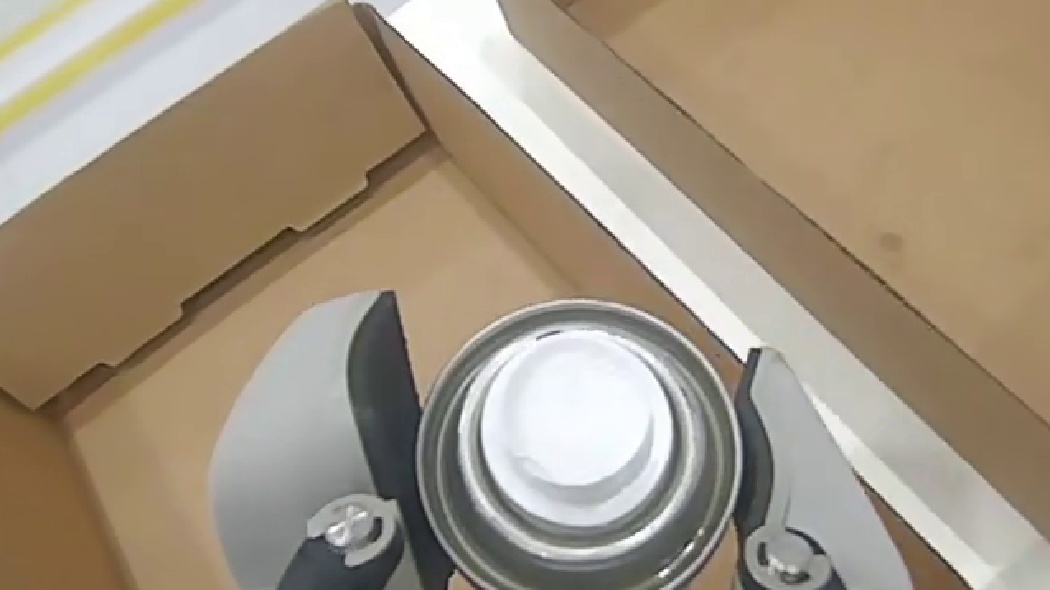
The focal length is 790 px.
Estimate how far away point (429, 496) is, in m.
0.11
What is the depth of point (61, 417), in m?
0.33
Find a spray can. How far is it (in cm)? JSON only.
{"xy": [577, 439], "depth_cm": 11.1}
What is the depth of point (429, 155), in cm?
34.8
